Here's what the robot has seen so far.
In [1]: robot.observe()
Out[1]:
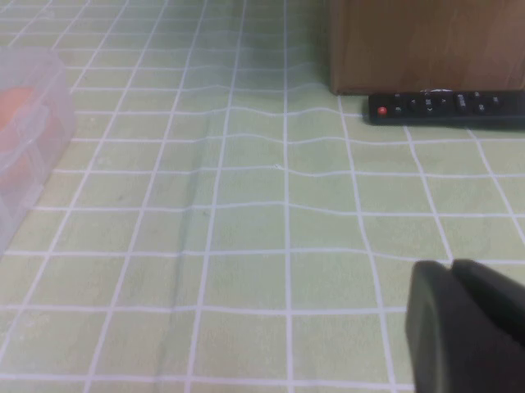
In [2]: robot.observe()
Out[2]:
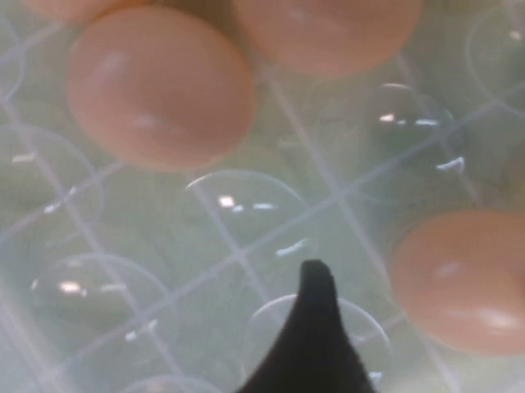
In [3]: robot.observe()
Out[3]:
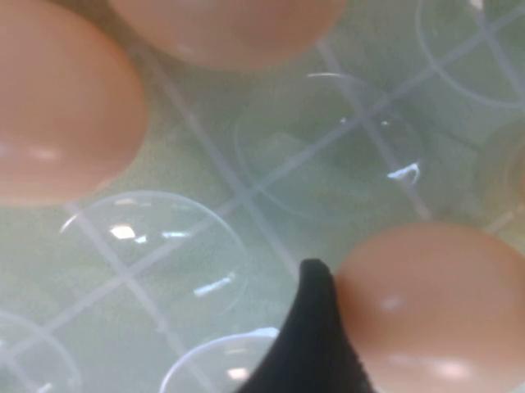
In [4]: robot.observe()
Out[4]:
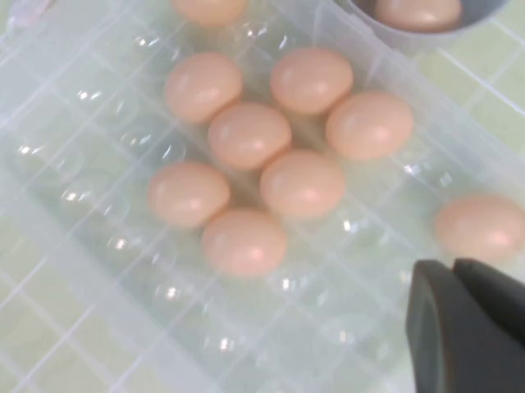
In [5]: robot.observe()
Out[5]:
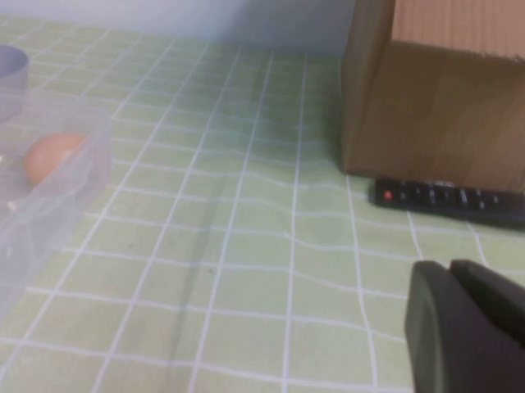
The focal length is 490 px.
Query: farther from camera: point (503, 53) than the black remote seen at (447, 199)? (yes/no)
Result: No
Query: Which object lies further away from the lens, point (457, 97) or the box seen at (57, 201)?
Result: Point (457, 97)
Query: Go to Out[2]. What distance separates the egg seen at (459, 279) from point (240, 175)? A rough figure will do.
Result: 8cm
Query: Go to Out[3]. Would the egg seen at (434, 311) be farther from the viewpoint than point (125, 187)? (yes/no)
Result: No
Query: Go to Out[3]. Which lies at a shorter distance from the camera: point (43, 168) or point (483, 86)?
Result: Point (43, 168)
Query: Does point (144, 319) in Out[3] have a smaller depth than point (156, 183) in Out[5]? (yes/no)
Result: Yes
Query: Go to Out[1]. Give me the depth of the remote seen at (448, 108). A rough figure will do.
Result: 39cm
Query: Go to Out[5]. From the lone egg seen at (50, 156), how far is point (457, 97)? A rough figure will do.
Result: 31cm
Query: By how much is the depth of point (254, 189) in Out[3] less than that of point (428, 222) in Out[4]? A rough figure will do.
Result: 20cm
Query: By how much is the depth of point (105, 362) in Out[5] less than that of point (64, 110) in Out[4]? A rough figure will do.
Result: 11cm
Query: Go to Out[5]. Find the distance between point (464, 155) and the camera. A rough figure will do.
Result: 41cm
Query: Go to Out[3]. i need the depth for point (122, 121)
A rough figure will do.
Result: 11cm
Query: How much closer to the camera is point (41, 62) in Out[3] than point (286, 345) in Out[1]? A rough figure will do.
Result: 15cm
